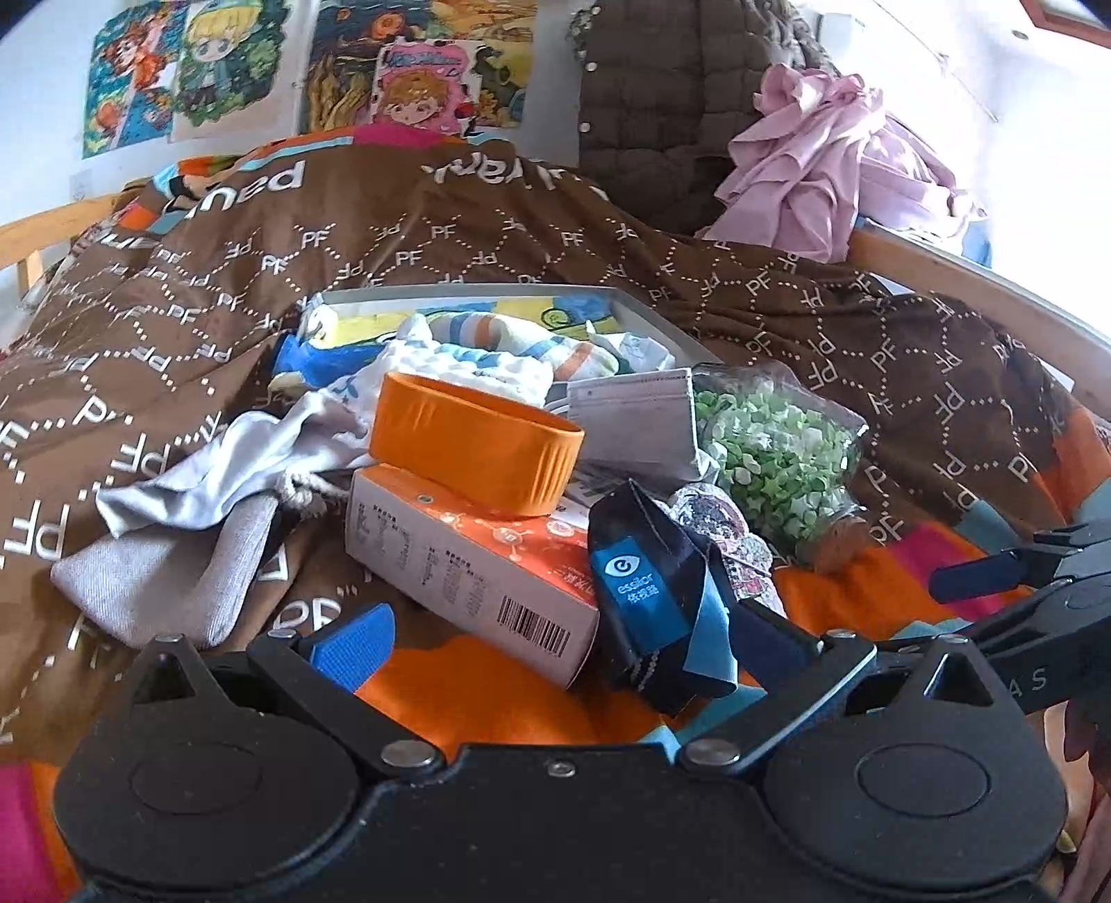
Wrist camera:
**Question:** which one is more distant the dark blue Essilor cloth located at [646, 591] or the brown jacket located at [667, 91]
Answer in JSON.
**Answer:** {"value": "brown jacket"}

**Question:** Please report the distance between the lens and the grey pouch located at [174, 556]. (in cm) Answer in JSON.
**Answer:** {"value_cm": 16.8}

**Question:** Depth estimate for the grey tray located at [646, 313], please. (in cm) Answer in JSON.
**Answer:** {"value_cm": 54.0}

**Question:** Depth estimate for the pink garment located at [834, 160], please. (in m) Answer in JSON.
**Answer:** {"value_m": 0.551}

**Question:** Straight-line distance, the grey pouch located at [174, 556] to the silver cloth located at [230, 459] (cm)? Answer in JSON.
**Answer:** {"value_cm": 5.0}

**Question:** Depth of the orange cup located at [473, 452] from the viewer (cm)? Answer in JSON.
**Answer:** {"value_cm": 22.1}

